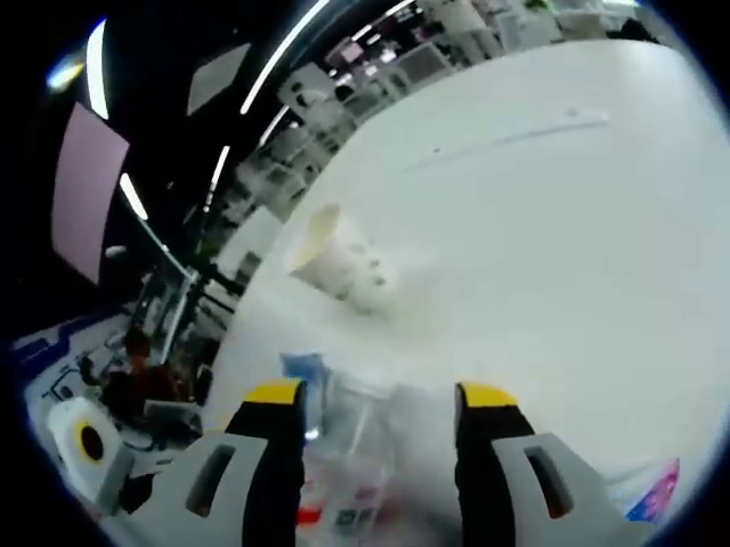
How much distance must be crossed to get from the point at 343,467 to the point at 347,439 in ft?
0.08

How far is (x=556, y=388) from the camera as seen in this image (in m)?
0.09

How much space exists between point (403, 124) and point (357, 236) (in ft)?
1.55

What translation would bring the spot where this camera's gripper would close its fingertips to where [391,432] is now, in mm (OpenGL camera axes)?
(-2, -47, -9)

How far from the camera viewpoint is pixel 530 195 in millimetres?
162

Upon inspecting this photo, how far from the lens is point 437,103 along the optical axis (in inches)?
17.52

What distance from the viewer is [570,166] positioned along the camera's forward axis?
14.2cm

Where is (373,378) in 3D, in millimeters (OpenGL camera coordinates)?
(-3, -76, -172)

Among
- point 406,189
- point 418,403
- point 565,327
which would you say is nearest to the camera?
point 565,327

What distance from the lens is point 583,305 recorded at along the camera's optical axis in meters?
0.10

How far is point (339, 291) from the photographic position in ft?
0.60

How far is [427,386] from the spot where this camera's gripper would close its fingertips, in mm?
28

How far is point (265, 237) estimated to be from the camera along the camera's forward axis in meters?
1.86

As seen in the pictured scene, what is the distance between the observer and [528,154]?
0.18m

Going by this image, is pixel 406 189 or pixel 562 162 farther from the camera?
pixel 406 189

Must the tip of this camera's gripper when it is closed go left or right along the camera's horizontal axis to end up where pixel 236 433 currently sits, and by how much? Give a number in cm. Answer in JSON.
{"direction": "left", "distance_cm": 5.5}

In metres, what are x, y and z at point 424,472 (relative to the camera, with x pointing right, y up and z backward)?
(0.028, -0.114, -0.106)

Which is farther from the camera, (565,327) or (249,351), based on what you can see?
(249,351)

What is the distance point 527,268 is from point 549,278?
0.02 meters

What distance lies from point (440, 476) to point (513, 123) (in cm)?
36.1

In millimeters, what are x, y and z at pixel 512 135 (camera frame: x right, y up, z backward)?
(159, 168, -214)

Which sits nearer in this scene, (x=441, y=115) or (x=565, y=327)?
(x=565, y=327)

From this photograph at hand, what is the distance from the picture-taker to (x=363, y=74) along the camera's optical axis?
2.42m

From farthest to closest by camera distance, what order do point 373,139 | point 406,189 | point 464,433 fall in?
point 373,139, point 406,189, point 464,433

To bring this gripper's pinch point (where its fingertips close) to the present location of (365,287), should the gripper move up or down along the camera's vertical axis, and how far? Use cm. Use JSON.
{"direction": "up", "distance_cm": 4.8}

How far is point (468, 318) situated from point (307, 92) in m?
3.55

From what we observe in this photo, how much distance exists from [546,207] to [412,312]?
0.445 ft
